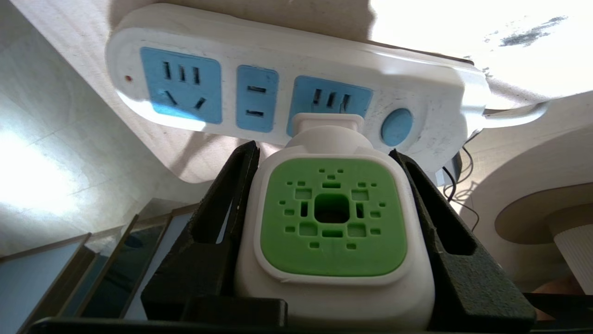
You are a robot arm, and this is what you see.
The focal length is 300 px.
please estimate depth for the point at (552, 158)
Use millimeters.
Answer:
1079 millimeters
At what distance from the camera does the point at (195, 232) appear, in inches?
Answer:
3.4 inches
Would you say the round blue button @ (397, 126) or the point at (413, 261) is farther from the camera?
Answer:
the round blue button @ (397, 126)
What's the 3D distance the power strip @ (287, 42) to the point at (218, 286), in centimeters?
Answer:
10.9 centimeters
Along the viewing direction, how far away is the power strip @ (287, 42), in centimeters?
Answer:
13.7 centimeters
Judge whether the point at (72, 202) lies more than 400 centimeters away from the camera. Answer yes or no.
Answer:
no
